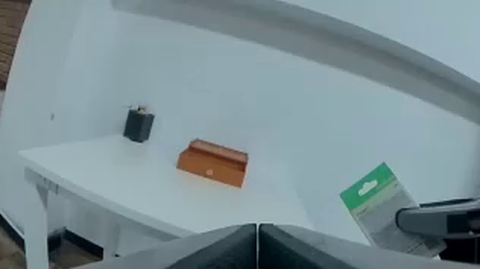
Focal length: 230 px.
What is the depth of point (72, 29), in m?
0.856
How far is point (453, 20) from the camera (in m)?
0.922
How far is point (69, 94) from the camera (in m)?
0.926
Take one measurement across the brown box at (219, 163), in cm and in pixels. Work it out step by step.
Actual size ≈ 25.3 cm
Endpoints: (182, 152), (245, 171)
Size in pixels = √((245 - 182)² + (171 - 152)²) = 66 px
